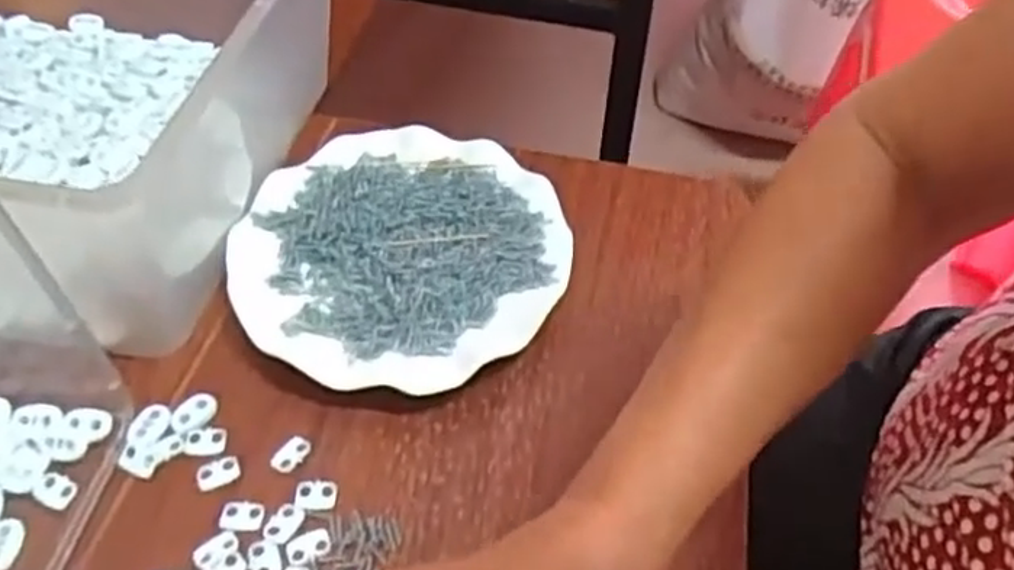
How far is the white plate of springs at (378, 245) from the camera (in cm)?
50.8
